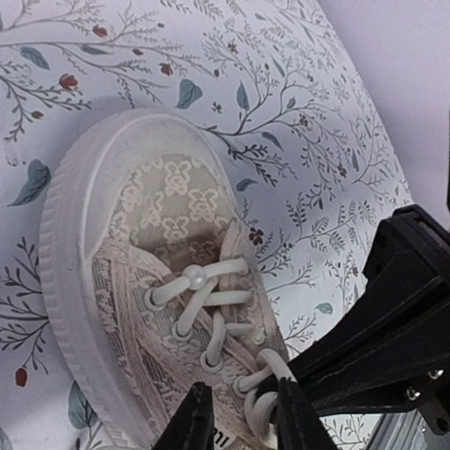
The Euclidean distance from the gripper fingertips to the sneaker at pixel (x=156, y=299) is 1.8 inches.
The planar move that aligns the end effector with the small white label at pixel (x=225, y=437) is 0.3 inches left and 0.9 inches down.
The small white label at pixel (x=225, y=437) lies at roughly 4.0 inches from the camera.
